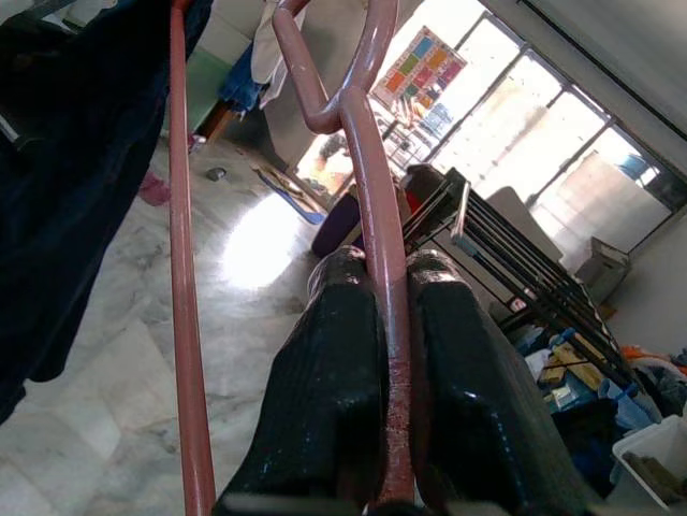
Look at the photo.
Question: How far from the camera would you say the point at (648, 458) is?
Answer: 1126 millimetres

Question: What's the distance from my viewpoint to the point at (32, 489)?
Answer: 809 millimetres

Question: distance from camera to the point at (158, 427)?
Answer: 1064 millimetres

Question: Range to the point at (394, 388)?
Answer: 73 millimetres

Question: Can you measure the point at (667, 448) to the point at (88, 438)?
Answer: 1406 millimetres

